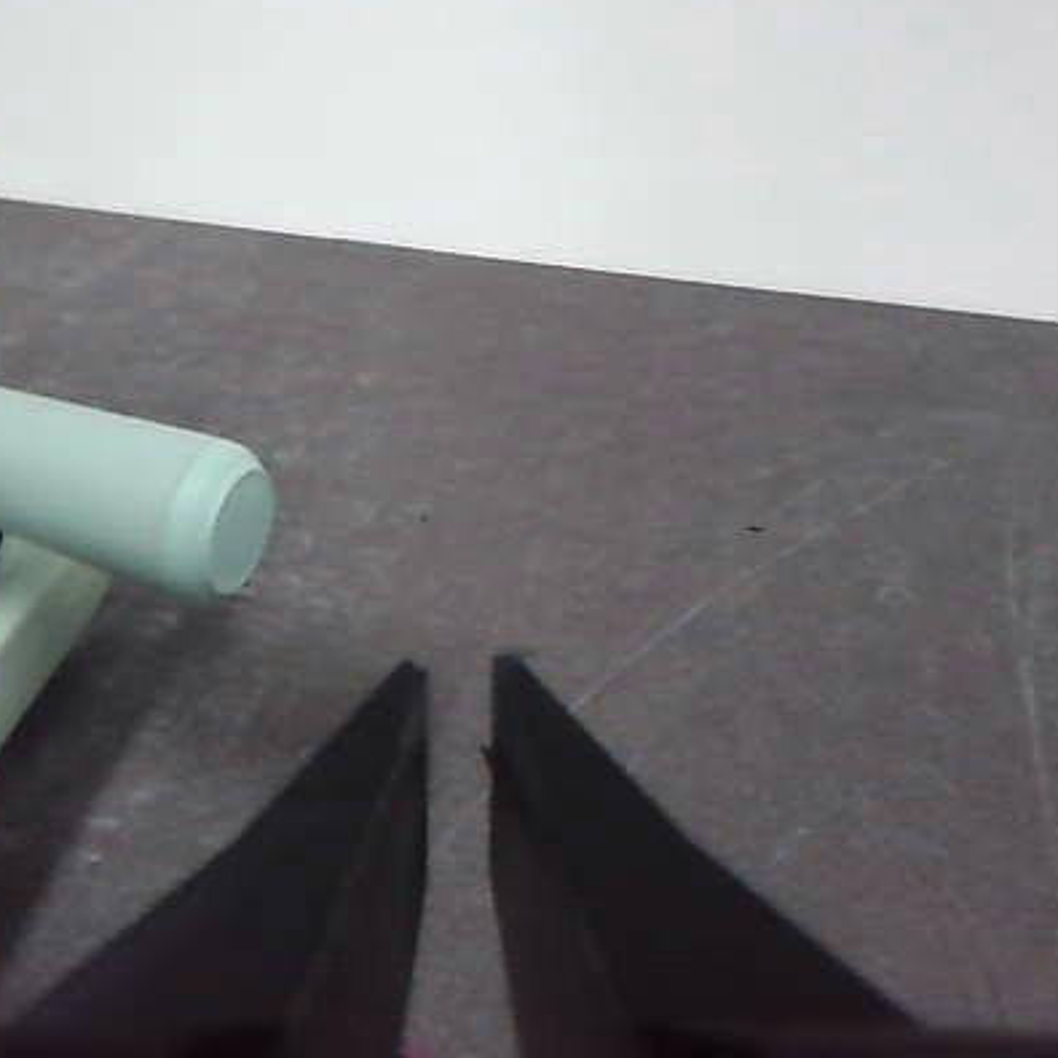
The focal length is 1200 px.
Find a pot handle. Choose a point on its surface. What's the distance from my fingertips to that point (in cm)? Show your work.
Where the fingertips would meet: at (464, 701), depth: about 12.3 cm
Pot handle: at (151, 502), depth: about 22.2 cm
Forward = object depth - fingertip depth = 22.2 - 12.3 = 9.9 cm
Right of the fingertips: about -5.7 cm
Down from the fingertips: about -1.3 cm
Straight-line distance = sqrt(forward^2 + right^2 + down^2) = sqrt(9.9^2 + (-5.7)^2 + (-1.3)^2) = 11.5 cm
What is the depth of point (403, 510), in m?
0.458
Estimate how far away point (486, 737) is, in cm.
34.6
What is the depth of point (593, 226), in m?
0.732
